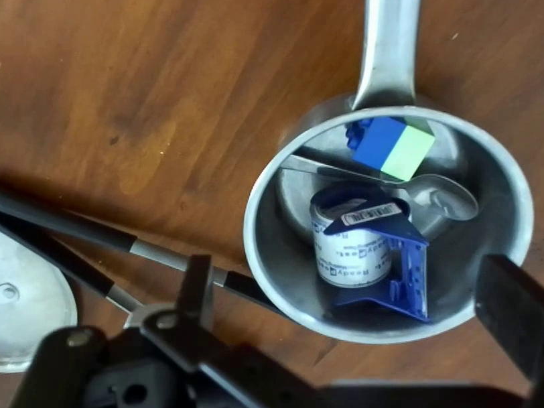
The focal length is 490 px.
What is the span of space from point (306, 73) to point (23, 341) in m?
0.361

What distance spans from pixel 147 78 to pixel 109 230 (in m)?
0.118

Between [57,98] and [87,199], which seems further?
[87,199]

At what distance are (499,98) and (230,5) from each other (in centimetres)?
17.5

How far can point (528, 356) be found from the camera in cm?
13.3

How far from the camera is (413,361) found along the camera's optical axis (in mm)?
434

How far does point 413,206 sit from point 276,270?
4.05 inches

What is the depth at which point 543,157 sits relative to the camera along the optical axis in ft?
1.077

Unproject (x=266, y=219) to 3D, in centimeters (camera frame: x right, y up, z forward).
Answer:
(-0.4, -1.0, 32.2)

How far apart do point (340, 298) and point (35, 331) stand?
29.8 cm

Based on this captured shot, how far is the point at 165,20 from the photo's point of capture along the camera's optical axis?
0.303 metres

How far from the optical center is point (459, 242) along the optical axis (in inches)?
12.63

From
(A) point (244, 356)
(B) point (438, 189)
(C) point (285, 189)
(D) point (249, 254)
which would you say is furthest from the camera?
(C) point (285, 189)

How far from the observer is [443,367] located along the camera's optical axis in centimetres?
43.4

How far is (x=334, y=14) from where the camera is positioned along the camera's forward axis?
29.4 cm

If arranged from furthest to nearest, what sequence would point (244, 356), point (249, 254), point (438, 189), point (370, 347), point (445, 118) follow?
point (370, 347) > point (438, 189) > point (249, 254) > point (445, 118) > point (244, 356)

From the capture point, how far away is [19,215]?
357 mm

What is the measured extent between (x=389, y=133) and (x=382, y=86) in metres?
0.045

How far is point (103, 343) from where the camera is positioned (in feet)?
0.346

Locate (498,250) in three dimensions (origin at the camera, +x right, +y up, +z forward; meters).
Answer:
(0.128, -0.026, 0.284)

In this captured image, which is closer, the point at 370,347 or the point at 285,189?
the point at 285,189

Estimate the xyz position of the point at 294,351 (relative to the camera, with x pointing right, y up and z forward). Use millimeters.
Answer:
(20, -132, 437)

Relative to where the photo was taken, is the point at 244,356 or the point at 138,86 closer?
the point at 244,356
